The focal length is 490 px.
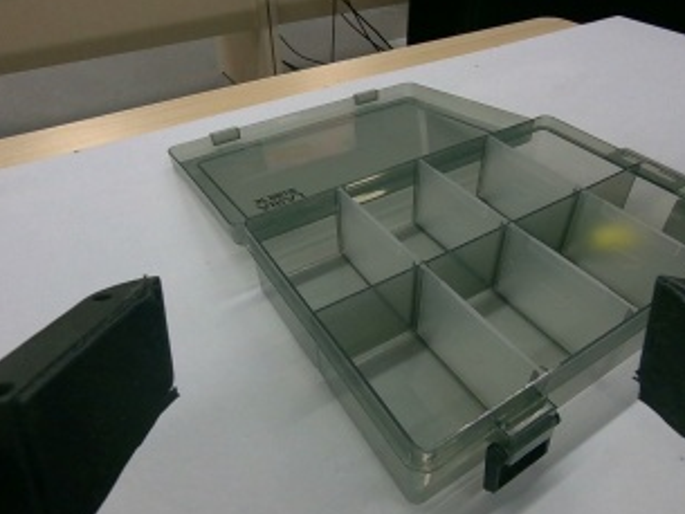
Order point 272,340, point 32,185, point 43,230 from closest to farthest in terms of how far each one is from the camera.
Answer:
point 272,340, point 43,230, point 32,185

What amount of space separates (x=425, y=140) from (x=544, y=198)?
0.126 metres

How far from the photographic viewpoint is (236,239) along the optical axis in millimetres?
267

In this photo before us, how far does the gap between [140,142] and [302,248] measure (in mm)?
187

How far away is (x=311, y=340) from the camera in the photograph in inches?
7.71

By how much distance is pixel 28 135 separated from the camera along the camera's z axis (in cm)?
41.7

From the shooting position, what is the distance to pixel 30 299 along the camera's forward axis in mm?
244

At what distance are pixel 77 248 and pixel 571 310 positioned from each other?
0.253 metres

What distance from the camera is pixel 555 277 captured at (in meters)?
0.199

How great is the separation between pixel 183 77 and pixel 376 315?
230.0 centimetres

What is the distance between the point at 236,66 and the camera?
6.660ft

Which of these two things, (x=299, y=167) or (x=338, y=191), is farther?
(x=299, y=167)

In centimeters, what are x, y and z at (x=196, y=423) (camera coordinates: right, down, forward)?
(-5.7, 6.5, 19.2)

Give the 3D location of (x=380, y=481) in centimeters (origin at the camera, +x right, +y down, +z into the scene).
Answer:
(1.4, 8.0, 17.3)

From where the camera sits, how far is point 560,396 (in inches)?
6.81

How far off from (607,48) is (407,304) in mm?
448

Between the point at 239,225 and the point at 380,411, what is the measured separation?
0.366ft

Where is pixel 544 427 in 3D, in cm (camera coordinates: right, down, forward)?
(6.5, 5.5, 15.2)

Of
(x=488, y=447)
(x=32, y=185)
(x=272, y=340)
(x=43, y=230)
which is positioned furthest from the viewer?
(x=32, y=185)

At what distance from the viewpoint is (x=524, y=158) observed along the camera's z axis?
25.0 centimetres

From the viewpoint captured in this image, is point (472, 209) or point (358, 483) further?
point (472, 209)

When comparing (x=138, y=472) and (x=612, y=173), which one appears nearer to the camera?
(x=138, y=472)

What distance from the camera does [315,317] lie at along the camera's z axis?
6.93 inches
